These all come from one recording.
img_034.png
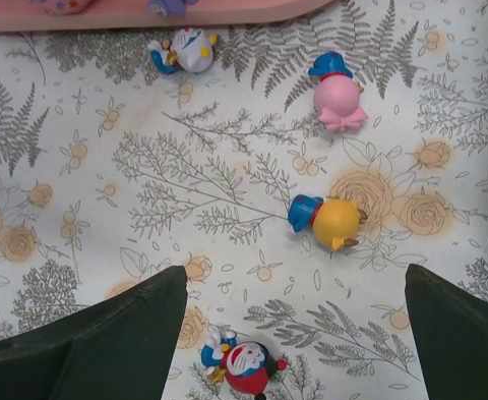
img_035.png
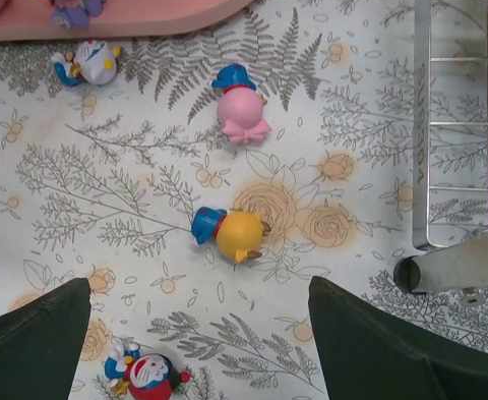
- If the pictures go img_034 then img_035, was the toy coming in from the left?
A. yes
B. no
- B.
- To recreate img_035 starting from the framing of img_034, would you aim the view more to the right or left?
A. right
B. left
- A.
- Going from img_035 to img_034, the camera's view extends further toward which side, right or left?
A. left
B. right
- A.
